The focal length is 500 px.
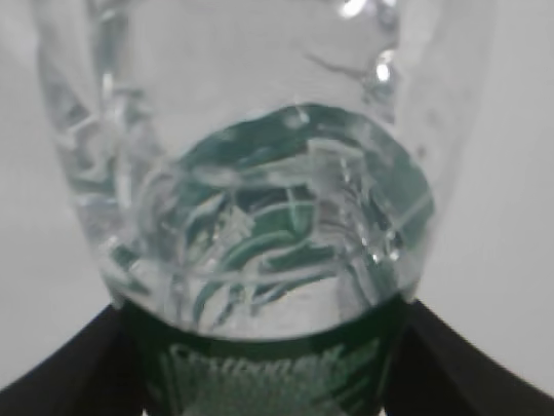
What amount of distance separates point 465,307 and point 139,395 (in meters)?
0.260

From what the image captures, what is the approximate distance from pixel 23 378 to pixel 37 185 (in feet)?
0.487

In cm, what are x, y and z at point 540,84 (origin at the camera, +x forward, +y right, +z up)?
(29.9, 15.3, 7.2)

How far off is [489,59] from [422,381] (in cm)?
25.5

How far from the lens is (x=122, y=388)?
0.320 feet

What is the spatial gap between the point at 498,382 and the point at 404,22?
0.267 meters

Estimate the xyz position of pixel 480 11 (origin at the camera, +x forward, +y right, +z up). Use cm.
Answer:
(29.5, 11.7, 11.3)

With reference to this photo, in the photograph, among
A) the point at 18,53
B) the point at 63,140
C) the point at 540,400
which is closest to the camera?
the point at 540,400

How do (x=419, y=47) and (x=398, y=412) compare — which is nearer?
(x=398, y=412)

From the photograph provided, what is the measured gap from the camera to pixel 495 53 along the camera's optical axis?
0.296m

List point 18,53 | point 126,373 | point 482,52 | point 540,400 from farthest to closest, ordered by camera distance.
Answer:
point 482,52 > point 18,53 > point 126,373 > point 540,400

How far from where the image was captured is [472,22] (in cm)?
29.6

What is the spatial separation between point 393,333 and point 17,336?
188 millimetres

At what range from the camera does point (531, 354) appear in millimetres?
331

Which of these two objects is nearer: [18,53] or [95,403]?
[95,403]

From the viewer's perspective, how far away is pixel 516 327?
32.6cm

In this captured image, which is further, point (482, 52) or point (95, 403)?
point (482, 52)

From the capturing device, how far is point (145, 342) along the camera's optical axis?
10.8 cm

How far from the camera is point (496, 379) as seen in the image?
81mm

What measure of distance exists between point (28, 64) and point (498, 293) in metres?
0.287

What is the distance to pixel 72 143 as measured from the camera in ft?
0.760

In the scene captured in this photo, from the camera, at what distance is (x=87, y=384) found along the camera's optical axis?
8.0 centimetres

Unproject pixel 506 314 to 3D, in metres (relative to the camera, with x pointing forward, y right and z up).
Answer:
(0.323, 0.144, -0.067)
